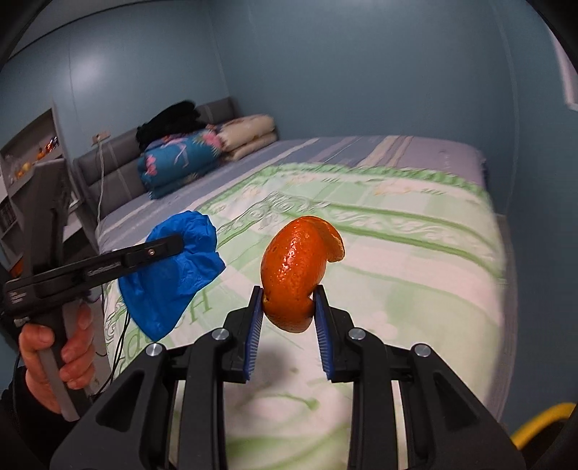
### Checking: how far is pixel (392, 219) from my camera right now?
About 456 mm

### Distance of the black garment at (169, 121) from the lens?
About 1314 mm

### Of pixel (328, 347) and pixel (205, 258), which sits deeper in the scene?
Pixel (205, 258)

